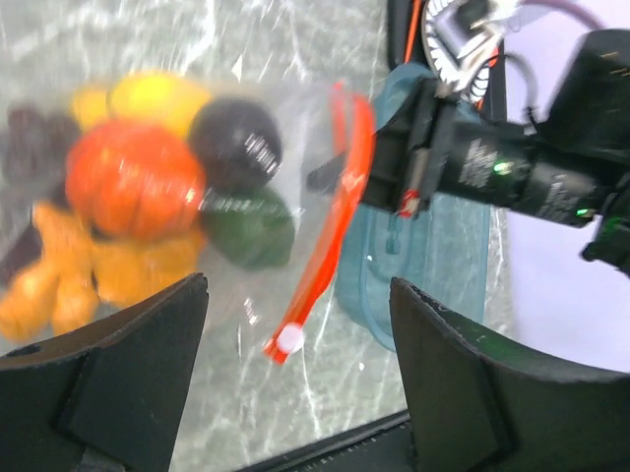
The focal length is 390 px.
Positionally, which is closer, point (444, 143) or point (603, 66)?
point (603, 66)

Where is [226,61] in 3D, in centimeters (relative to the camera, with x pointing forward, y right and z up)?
(40.9, -9.3, 18.9)

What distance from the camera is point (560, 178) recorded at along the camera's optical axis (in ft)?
0.817

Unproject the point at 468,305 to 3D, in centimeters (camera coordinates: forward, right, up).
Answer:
(66.0, 26.6, -11.5)

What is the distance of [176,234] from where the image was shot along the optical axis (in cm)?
24.6

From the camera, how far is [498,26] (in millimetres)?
259

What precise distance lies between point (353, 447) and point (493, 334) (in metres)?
0.450

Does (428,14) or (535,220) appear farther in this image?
(535,220)

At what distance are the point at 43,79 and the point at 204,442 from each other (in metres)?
0.345

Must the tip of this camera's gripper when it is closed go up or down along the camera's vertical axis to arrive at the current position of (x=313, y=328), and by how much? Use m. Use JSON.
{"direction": "down", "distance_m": 0.088}

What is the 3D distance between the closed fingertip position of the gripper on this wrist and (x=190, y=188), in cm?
11.7

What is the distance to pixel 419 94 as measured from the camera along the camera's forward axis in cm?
27.2

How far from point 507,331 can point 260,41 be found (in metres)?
0.671

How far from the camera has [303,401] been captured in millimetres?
435

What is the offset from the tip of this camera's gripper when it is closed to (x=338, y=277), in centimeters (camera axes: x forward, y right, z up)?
(33.1, 3.6, -3.1)

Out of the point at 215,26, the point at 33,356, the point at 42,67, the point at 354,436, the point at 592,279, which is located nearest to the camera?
the point at 33,356

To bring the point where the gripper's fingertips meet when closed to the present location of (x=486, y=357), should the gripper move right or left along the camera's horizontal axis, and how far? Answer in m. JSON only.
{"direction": "right", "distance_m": 0.040}

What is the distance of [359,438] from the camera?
1.581 feet

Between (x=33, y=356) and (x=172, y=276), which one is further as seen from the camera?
(x=172, y=276)

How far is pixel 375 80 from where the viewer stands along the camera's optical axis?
0.556 m

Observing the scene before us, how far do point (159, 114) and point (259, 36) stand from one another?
241 mm

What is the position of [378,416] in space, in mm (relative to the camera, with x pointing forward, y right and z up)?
(506, 86, -235)

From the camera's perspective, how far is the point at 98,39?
1.090 feet

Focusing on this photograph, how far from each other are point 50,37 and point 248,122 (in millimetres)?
203

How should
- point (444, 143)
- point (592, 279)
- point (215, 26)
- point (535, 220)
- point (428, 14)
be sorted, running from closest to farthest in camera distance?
1. point (444, 143)
2. point (215, 26)
3. point (428, 14)
4. point (592, 279)
5. point (535, 220)

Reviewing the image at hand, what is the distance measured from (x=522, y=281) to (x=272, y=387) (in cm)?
61.8

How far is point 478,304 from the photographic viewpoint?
2.185 feet
